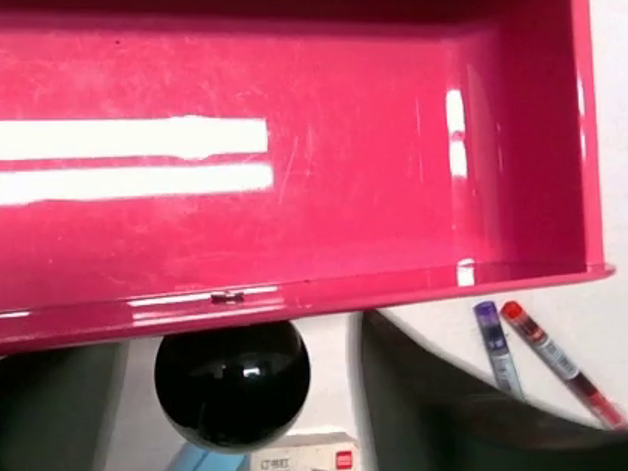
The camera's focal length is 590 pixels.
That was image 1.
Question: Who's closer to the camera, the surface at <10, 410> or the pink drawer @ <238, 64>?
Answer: the surface at <10, 410>

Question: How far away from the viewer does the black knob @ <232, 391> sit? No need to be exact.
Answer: 101 mm

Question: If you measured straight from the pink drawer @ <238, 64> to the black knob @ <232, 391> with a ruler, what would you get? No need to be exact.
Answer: 72 mm

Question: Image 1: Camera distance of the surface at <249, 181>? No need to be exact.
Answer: 129 mm

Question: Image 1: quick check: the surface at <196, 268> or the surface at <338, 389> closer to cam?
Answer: the surface at <196, 268>

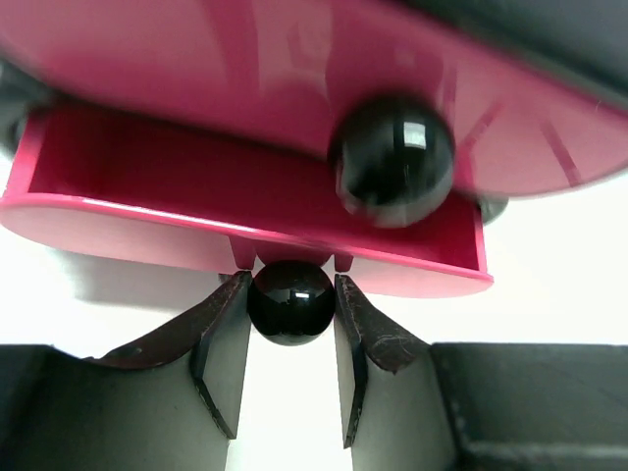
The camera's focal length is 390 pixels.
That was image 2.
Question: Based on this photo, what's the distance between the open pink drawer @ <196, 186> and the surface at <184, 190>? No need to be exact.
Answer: 5 mm

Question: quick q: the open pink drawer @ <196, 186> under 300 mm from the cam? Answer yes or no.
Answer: yes

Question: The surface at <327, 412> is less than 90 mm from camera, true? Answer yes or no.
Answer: no

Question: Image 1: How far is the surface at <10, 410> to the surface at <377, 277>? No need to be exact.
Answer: 79 mm

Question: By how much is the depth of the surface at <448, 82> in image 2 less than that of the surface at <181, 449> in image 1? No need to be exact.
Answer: 166 mm

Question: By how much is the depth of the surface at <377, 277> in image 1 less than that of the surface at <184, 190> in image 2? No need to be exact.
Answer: 25 mm

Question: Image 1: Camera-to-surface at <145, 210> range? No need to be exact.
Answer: 119 mm

